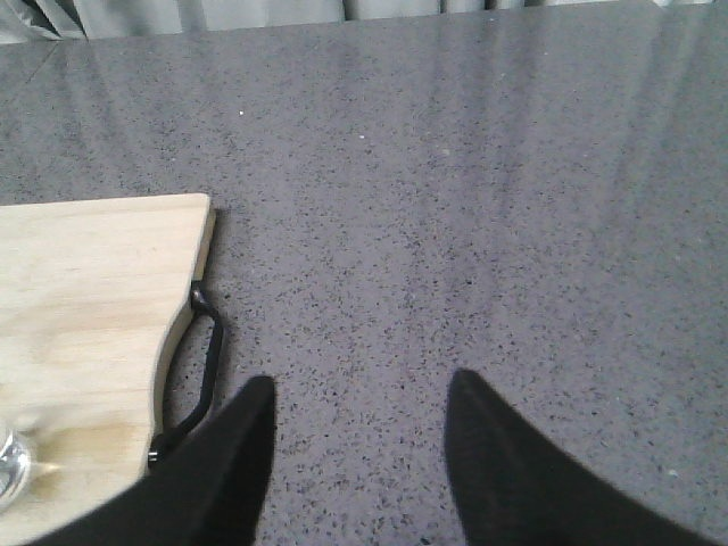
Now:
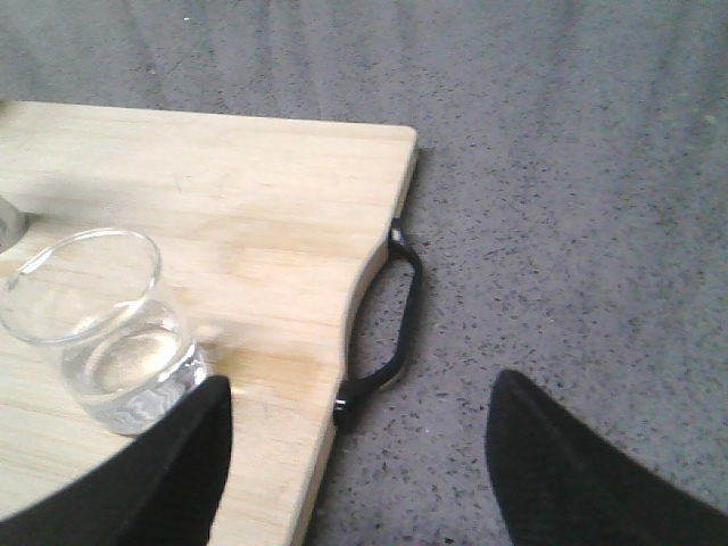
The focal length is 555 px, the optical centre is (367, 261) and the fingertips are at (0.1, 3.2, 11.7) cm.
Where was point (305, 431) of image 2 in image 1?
[123, 486]
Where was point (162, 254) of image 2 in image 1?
out of view
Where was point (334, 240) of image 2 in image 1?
[140, 312]
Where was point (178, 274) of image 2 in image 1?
out of view
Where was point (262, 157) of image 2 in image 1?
[65, 242]
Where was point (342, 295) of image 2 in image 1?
[150, 360]
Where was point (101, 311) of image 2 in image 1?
out of view
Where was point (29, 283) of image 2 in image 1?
out of view
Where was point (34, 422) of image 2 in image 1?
out of view
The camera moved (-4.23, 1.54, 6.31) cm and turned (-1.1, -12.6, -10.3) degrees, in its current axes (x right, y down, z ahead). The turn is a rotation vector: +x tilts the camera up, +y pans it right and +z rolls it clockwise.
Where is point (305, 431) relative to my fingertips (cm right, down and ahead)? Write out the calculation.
In image 1: (123, 486)
Lens distortion: small
With the camera's turn undone = (123, 486) rotated by (1.1, 12.6, 10.3) degrees = (227, 425)
Shift in x = 227 - 305 = -78 px
Pixels from centre = 227 - 367 = -140 px
Depth = (focal length * move right - pixels from centre * move ahead) / shift = (555 * (-4.23) - (-140) * 6.31) / (-78) = (-2347.65 - (-883.4)) / (-78) = -1464.25 / (-78) = 18.8 cm
Right of the camera = (x - centre x) * depth / focal length = (305 - 367) * 18.8 / 555 = -2.1 cm
Down from the camera = (y - centre y) * depth / focal length = (431 - 261) * 18.8 / 555 = 5.8 cm
From the fingertips = (right, down, depth) - fingertips = (-2.1, 5.8, 18.8) - (0.1, 3.2, 11.7) = (-2.2, 2.6, 7.1) cm
If I closed now, would that point be between the fingertips? no
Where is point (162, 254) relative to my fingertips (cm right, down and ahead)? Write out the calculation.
In image 1: out of view, so can't triangulate
Depth by eye ≈ 27.5 cm
Right of the camera = (x - centre x) * depth / focal length = (162 - 367) * 27.5 / 555 = -10.2 cm
Down from the camera = (y - centre y) * depth / focal length = (254 - 261) * 27.5 / 555 = -0.3 cm
From the fingertips = (right, down, depth) - fingertips = (-10.2, -0.3, 27.5) - (0.1, 3.2, 11.7) = (-10.3, -3.5, 15.8) cm
If I closed now, would that point be between the fingertips? no
